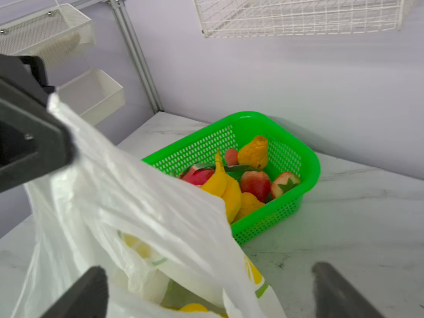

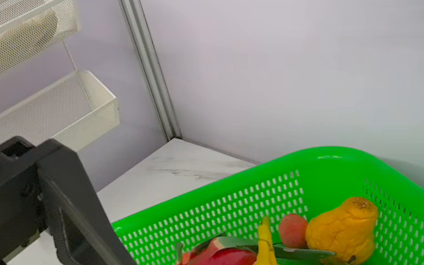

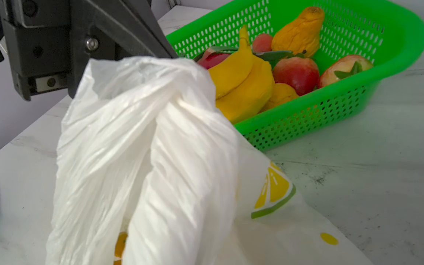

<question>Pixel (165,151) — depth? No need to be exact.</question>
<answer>about 70 millimetres</answer>
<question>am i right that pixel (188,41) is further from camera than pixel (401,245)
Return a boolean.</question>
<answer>true</answer>
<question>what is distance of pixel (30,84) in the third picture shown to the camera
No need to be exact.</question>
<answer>about 132 millimetres</answer>
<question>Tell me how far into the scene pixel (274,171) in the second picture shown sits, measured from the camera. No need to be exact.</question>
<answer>about 489 millimetres</answer>
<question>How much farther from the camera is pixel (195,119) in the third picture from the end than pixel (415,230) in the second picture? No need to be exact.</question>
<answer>470 millimetres</answer>
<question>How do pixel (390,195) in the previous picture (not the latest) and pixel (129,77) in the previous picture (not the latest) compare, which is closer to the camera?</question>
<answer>pixel (390,195) in the previous picture (not the latest)</answer>
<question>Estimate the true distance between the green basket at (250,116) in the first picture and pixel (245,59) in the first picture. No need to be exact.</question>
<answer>about 127 millimetres</answer>
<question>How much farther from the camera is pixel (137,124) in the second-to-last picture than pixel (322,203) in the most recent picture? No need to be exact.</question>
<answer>518 millimetres</answer>
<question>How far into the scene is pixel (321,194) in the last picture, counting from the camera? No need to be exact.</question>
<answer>about 316 millimetres</answer>
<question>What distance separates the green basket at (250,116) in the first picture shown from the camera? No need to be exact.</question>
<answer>about 585 millimetres</answer>
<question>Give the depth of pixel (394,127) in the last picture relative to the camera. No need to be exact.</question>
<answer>about 350 millimetres</answer>
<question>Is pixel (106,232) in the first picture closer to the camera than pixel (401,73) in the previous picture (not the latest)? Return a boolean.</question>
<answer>true</answer>
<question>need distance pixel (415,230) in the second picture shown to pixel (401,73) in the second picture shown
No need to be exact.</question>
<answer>about 162 millimetres</answer>
